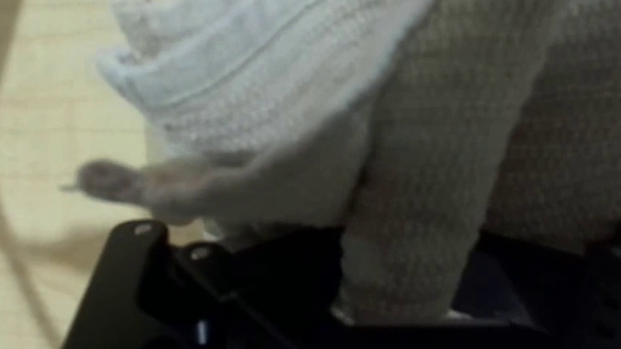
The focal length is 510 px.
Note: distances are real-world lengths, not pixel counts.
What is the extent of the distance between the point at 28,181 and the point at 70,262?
1.12 inches

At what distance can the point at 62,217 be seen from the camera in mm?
154

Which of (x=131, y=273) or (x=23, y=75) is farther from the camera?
(x=23, y=75)

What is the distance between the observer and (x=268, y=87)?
134 mm

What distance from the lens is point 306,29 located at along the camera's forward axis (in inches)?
5.16

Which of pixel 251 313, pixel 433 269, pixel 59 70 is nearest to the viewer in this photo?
pixel 251 313

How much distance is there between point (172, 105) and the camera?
139 mm

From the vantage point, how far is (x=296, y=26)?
0.131m

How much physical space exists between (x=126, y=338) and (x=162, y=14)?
86 millimetres

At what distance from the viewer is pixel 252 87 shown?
135mm

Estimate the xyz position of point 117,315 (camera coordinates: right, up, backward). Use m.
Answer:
(-0.035, -0.025, -0.091)

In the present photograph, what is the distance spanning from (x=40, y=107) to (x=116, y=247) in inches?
2.35

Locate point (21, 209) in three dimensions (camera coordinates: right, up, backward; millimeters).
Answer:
(-89, -11, -154)

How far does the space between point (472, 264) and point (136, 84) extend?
0.098 metres

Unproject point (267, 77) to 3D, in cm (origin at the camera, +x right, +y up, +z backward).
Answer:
(-1.1, 2.6, -13.4)

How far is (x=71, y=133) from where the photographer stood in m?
0.146

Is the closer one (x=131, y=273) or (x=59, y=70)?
(x=131, y=273)

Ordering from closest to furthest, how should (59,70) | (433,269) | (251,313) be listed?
1. (251,313)
2. (433,269)
3. (59,70)

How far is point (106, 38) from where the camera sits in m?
0.137

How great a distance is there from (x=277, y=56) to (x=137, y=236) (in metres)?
0.058

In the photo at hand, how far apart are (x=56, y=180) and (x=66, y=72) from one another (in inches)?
1.31

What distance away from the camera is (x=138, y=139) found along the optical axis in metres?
0.145

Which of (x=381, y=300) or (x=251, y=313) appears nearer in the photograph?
(x=251, y=313)
